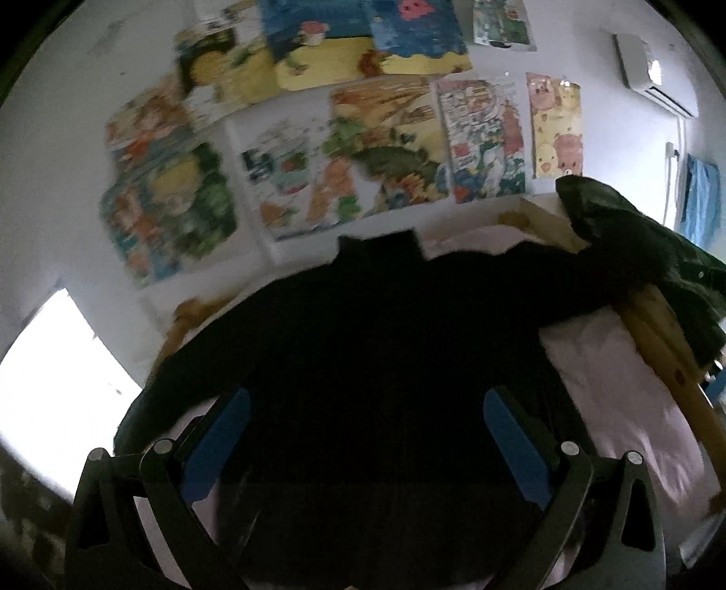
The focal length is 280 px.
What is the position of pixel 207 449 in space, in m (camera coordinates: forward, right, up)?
(0.070, -0.050, -0.046)

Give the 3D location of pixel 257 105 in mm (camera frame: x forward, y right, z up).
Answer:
(505, -261, 476)

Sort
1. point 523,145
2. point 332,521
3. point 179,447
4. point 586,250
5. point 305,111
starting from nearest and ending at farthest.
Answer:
point 179,447 < point 332,521 < point 586,250 < point 305,111 < point 523,145

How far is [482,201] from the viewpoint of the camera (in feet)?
2.43

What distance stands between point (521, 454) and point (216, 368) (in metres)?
0.49

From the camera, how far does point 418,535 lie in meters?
0.18

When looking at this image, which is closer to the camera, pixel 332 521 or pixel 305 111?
pixel 332 521

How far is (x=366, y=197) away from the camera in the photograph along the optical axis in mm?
698

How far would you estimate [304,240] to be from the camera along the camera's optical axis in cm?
73.9

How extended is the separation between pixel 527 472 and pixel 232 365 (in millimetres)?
488

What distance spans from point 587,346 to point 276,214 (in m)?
0.76

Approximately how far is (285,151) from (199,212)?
291 millimetres

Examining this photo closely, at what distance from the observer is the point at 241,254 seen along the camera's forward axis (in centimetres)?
73.4

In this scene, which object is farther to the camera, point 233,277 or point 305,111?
point 233,277

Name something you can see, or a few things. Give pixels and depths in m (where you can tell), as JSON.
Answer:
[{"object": "postered wall", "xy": [317, 150], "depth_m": 0.606}, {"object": "black sweater", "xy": [363, 354], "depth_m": 0.460}, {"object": "pink bed", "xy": [635, 408]}]

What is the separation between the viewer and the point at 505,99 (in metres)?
0.56

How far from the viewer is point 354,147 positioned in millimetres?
614

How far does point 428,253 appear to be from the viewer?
2.272 ft
